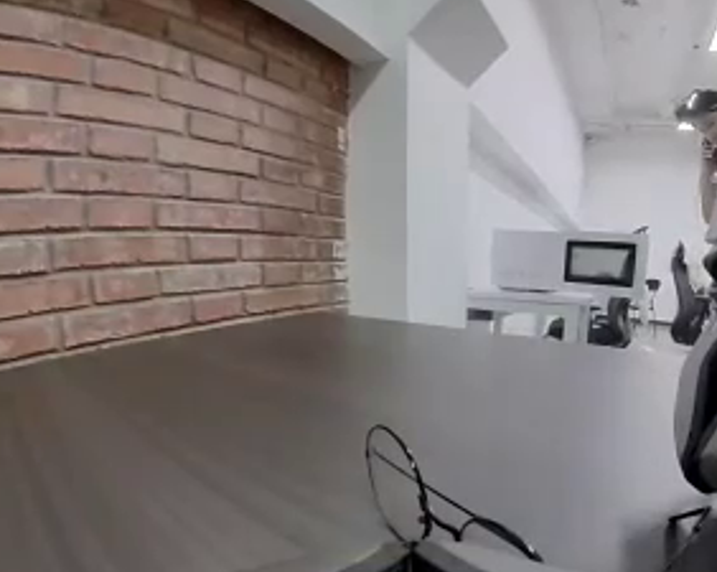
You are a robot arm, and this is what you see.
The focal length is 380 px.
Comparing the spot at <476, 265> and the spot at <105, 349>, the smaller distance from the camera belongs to the spot at <105, 349>.
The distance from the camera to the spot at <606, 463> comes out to 193mm.
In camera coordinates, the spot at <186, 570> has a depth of 127mm.
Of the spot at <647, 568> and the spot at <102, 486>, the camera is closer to the spot at <647, 568>.
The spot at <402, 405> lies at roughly 314mm from the camera.
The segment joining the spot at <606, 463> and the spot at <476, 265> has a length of 1922mm.
